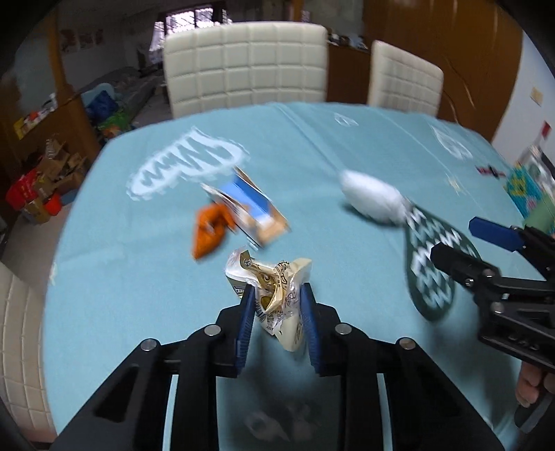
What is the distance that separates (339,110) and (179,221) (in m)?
0.388

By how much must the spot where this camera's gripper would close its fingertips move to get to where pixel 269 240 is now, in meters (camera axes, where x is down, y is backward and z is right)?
(-0.030, -0.056, -0.007)

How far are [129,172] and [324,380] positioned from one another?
1.109 feet

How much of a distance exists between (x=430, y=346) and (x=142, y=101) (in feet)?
13.010

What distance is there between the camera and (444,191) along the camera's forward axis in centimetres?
24.8

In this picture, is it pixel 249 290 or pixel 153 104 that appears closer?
pixel 249 290

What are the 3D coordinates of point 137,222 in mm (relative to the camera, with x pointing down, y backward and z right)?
(-14, -194, -150)

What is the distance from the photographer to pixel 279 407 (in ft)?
0.355

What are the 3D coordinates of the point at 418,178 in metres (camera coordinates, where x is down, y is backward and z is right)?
(-0.085, -0.259, 0.211)

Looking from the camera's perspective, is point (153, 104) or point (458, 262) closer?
point (458, 262)

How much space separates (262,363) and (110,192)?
279mm

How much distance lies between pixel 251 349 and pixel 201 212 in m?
0.114

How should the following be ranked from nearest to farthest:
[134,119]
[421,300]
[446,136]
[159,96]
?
[421,300] < [446,136] < [134,119] < [159,96]

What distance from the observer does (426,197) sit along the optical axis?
23.4cm

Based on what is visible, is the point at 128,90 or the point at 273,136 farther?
the point at 128,90

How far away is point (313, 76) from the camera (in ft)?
1.388

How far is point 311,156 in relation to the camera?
26.5cm

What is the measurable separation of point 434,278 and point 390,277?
5.5 centimetres

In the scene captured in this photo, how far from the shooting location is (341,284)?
0.164 m

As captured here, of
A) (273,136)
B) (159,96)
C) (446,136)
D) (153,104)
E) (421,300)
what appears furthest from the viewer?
(159,96)

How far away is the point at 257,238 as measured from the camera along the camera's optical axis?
17.7cm

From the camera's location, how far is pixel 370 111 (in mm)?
404

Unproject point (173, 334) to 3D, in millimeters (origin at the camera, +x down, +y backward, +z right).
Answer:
(74, -135, -78)

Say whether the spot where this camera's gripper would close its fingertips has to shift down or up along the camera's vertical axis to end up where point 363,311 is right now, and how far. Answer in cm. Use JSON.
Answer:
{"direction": "down", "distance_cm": 2.5}

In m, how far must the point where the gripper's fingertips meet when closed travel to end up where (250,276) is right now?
0.019

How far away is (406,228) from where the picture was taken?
201mm

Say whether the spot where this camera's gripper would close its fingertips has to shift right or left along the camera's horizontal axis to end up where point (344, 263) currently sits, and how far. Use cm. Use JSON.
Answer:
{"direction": "right", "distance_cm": 5.8}
